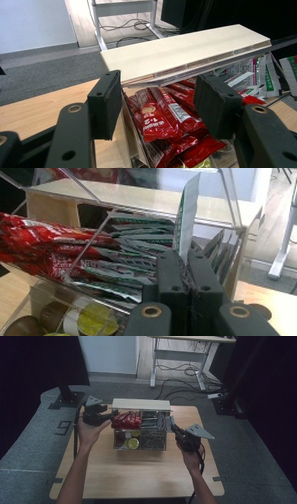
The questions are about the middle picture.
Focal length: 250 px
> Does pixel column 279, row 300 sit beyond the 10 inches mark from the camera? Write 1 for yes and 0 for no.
1
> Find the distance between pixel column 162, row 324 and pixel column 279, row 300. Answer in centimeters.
The distance is about 49.4 centimeters.
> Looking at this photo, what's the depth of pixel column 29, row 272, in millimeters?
226 millimeters from the camera.
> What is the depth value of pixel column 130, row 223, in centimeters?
Its depth is about 24.7 centimeters.
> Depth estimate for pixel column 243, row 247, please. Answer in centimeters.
It's roughly 18.9 centimeters from the lens.
